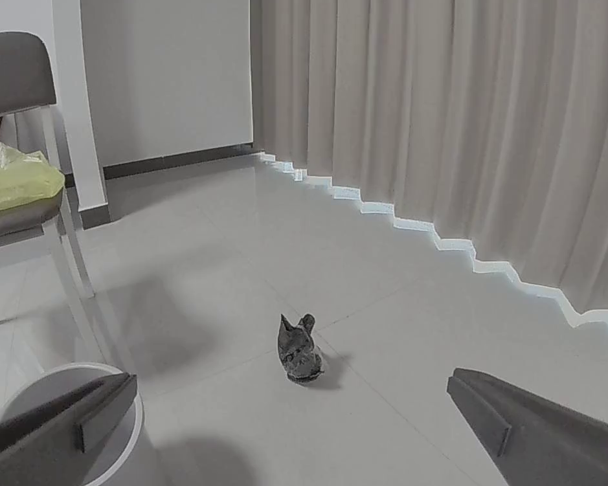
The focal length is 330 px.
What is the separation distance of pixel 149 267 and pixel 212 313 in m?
0.37

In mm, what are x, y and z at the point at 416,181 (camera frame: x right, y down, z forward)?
(468, -250, 1351)

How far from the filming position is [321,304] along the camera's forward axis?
3.258 ft

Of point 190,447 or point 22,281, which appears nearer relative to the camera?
point 190,447

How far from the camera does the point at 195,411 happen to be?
663 mm

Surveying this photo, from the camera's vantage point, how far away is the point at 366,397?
27.94 inches

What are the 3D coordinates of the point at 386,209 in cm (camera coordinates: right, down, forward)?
(39.1, -15.3, 157.0)

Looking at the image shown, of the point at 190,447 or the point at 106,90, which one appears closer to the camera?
the point at 190,447

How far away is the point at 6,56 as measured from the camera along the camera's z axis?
1.844ft

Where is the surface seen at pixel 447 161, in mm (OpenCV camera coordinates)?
(547, -300, 1195)

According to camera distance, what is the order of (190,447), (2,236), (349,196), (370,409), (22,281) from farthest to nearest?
(349,196) > (22,281) > (370,409) > (190,447) > (2,236)

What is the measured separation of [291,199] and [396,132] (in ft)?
2.07

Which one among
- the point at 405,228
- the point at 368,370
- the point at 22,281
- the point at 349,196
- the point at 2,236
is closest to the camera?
the point at 2,236

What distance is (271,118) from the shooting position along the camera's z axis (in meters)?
2.20

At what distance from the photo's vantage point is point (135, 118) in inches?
76.39

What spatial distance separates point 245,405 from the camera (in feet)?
2.25

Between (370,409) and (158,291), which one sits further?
(158,291)

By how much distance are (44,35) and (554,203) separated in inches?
100.86

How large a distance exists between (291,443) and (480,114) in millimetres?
1132

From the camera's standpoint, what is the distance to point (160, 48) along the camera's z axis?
1839 millimetres

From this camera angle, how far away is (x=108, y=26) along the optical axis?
5.278 feet

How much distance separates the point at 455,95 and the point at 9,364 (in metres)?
1.63

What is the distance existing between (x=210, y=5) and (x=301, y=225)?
1.69 m
